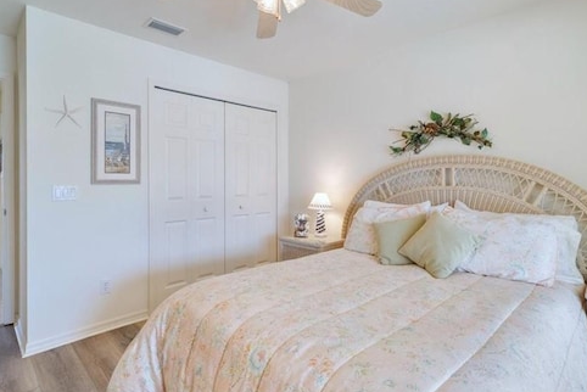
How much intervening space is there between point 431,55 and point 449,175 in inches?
41.3

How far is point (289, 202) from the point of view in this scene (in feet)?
14.0

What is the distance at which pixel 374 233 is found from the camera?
2.66 metres

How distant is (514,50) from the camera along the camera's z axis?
247cm

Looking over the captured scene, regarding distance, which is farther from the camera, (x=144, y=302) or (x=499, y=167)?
(x=144, y=302)

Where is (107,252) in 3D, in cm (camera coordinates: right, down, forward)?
(-153, 47, 280)

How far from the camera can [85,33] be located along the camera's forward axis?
2615mm

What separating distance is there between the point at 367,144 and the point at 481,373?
8.49ft

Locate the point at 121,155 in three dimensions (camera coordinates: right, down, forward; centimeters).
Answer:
(-145, -35, 285)

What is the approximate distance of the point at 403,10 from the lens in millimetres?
2424

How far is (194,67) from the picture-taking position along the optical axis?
3.31m

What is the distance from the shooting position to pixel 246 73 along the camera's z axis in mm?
3760

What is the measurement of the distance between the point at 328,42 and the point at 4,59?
2.70 meters

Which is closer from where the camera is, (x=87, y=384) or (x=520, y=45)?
(x=87, y=384)

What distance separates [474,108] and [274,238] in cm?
253

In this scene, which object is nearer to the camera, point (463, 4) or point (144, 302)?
point (463, 4)

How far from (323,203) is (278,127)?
1.22m

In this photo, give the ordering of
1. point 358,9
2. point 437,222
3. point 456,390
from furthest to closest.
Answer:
point 437,222, point 358,9, point 456,390

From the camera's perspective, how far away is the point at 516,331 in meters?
1.33

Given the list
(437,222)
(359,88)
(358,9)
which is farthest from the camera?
(359,88)

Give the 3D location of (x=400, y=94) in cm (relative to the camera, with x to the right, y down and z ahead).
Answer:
(98, -94, 313)

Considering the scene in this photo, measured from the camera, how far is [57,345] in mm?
2522

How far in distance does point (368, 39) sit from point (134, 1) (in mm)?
1840
